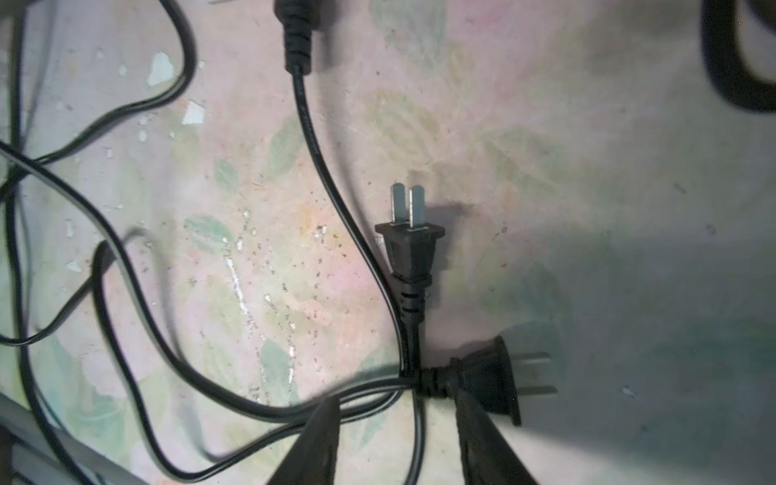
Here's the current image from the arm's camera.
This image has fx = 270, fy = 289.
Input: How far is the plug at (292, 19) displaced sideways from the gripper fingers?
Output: Probably 41 mm left.
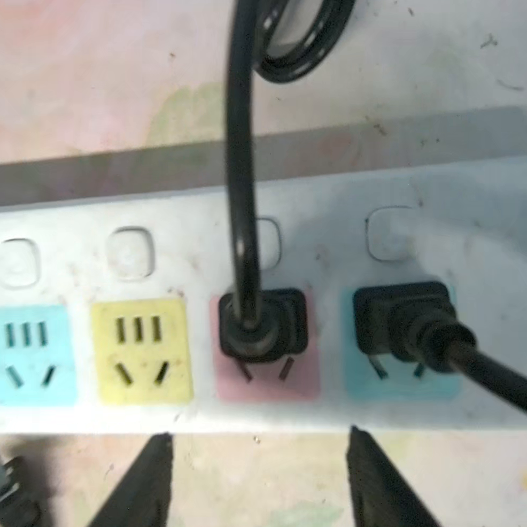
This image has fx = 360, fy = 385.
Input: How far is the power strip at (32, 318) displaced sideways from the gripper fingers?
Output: Probably 75 mm left.
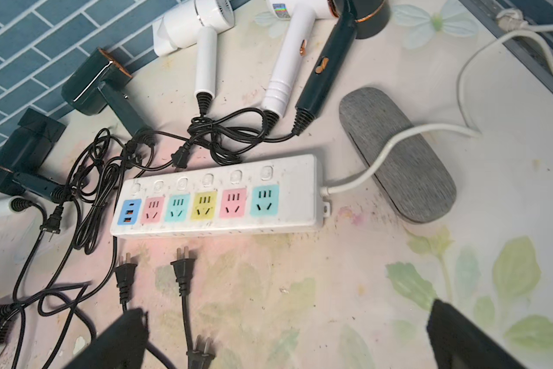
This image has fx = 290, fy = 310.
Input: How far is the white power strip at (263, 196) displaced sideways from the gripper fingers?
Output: Probably 20 mm left.
